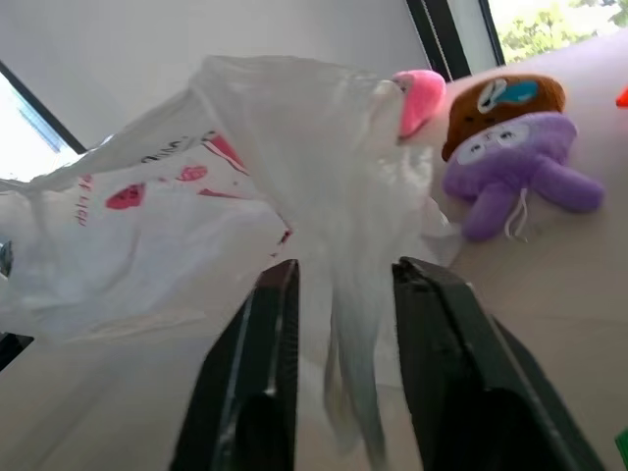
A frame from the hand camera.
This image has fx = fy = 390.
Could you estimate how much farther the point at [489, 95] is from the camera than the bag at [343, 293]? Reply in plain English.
The point at [489, 95] sits 0.247 m further back.
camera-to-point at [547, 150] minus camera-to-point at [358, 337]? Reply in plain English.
0.180 m behind.
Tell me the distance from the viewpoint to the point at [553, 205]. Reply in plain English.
The point at [553, 205] sits about 0.262 m away.
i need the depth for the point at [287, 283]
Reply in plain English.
It's about 0.077 m away.
